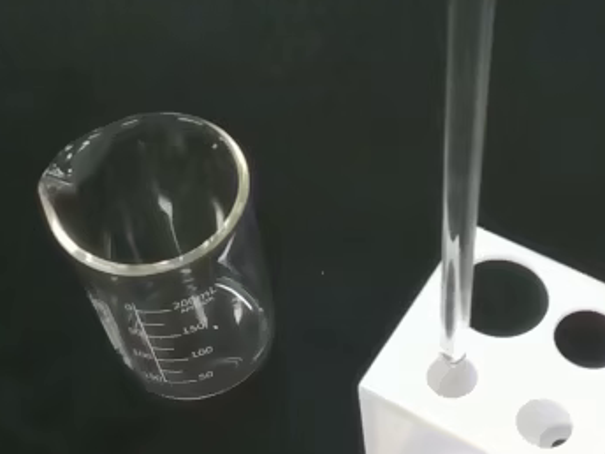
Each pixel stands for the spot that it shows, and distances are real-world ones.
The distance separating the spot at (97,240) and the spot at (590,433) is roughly 7.5 in.
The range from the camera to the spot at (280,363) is 17.1 in.
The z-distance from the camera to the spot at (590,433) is 12.2 in.
